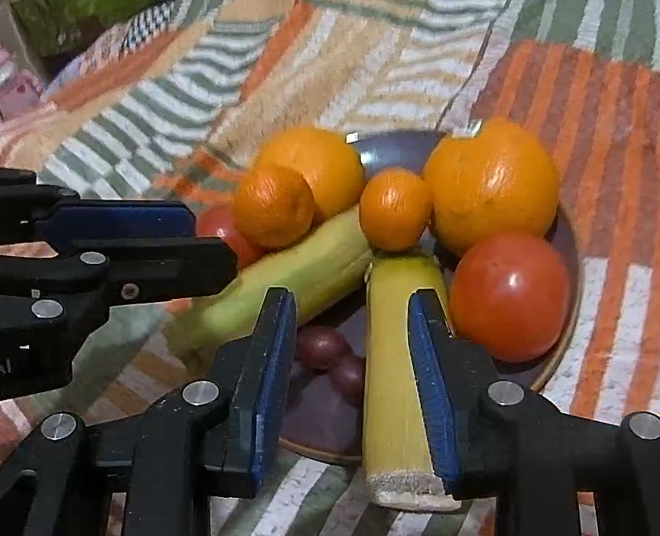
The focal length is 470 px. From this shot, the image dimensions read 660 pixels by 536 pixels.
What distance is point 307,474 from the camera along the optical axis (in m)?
0.18

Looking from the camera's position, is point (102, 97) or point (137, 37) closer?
point (102, 97)

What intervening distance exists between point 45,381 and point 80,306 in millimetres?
20

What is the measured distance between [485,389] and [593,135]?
0.25m

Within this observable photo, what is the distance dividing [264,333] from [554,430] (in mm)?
62

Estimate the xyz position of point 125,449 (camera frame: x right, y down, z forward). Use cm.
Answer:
(-3.5, 3.3, 7.3)

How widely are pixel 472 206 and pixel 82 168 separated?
30.9 centimetres

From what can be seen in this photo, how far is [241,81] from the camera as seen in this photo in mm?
386

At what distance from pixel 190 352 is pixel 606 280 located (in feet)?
0.62

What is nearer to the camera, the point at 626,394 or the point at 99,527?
the point at 99,527

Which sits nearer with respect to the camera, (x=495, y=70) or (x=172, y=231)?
(x=172, y=231)

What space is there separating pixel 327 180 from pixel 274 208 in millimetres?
42

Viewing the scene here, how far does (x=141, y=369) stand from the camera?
0.23 metres

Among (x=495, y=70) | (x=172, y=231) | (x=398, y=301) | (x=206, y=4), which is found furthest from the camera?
(x=206, y=4)

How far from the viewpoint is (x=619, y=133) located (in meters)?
0.26

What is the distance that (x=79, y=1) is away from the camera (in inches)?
43.54

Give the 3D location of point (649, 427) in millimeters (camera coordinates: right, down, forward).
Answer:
(55, 31, 66)

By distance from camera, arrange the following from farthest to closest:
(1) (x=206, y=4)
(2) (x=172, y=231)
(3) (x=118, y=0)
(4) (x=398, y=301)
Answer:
(3) (x=118, y=0) > (1) (x=206, y=4) > (4) (x=398, y=301) > (2) (x=172, y=231)

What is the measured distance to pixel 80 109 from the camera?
381mm

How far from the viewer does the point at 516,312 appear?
0.16 metres

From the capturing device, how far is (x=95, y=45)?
3.039ft

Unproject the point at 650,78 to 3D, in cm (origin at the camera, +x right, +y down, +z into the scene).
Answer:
(23.0, -12.6, 26.0)

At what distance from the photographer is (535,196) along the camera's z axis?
18.5 centimetres
